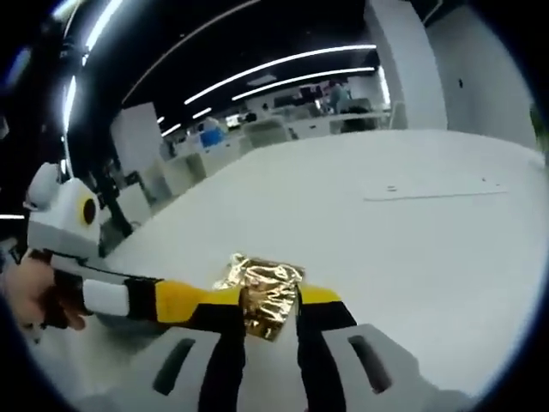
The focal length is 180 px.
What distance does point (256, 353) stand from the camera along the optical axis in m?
0.085

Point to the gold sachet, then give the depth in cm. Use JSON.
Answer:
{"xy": [268, 293], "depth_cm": 12.6}

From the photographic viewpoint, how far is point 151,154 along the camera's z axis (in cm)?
335.7

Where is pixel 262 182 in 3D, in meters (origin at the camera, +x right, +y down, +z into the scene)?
(-0.018, -0.049, 0.363)

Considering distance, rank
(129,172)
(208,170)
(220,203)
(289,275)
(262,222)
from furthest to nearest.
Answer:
(129,172) > (208,170) > (220,203) > (262,222) > (289,275)

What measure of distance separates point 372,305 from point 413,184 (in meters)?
0.196

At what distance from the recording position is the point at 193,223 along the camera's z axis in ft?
0.912

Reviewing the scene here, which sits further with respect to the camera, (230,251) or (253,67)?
(253,67)

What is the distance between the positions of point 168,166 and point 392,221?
3547mm

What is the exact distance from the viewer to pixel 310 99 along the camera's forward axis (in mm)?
3986

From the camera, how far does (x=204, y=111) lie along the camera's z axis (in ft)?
13.821

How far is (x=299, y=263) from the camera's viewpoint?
14.9cm

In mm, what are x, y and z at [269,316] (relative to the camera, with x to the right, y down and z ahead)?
(-1, 77, 111)

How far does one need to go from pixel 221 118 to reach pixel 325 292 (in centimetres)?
529.8

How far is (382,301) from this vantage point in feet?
0.300

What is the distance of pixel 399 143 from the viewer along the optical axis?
1.289 feet

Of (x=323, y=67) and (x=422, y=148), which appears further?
(x=323, y=67)

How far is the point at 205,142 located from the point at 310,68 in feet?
10.672

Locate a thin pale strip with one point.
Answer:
[433, 193]
